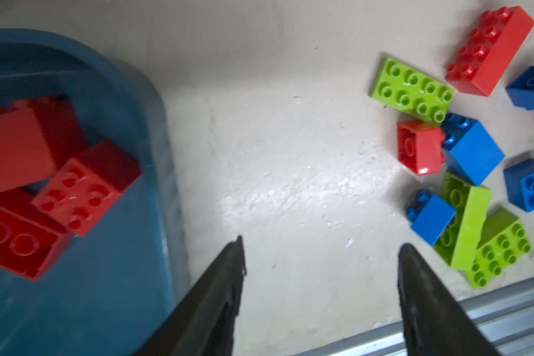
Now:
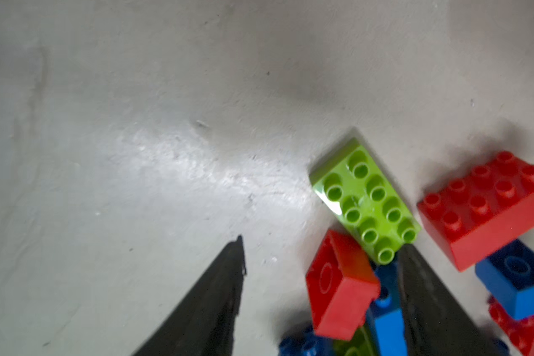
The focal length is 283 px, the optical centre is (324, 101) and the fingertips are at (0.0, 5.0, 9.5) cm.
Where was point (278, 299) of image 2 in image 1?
[389, 183]
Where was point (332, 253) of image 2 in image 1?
[405, 129]
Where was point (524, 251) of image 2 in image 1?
out of view
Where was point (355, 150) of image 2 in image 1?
[387, 62]
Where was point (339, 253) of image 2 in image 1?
[408, 126]
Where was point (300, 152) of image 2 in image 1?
[356, 82]
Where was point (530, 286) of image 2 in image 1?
out of view
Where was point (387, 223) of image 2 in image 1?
[429, 95]
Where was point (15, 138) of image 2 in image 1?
[212, 153]
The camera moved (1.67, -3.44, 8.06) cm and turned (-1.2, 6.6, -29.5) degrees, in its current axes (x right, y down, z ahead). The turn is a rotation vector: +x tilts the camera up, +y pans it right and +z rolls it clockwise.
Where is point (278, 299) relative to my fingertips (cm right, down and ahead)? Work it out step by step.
Match in image 1: (389, 183)
Lens distortion: small
With the camera's turn undone = (389, 183) rotated by (1.2, -6.6, 29.5) degrees = (310, 189)
Disparity in y = 189 - 299 = -110 px
Pixels from centre = 189 - 101 = 88 px
Depth = (focal length * move down - pixels from centre * move ahead) / disparity = (283 * (-3.44) - 88 * 8.06) / (-110) = (-973.52 - 709.28) / (-110) = -1682.8 / (-110) = 15.3 cm
Right of the camera ≈ -2.5 cm
Down from the camera ≈ 10.1 cm
From the fingertips = (right, down, depth) - fingertips = (-2.5, 10.1, 15.3) - (0.0, 5.0, 9.5) = (-2.5, 5.1, 5.8) cm
If I closed now, would that point be between the fingertips? no
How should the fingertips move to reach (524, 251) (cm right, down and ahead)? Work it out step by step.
Match in image 1: out of view, so can't triangulate
Depth by eye ≈ 18.1 cm
Right of the camera ≈ 12.9 cm
Down from the camera ≈ 9.0 cm
From the fingertips = (right, down, depth) - fingertips = (12.9, 9.0, 18.1) - (0.0, 5.0, 9.5) = (12.9, 4.0, 8.6) cm
If I closed now, would that point be between the fingertips? no
